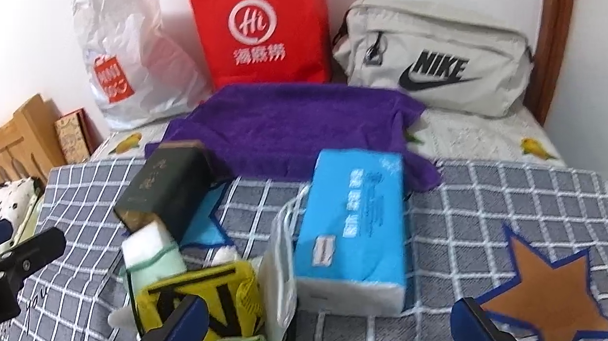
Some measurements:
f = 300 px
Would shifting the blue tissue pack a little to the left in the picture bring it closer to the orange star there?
no
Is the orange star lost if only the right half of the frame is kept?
no
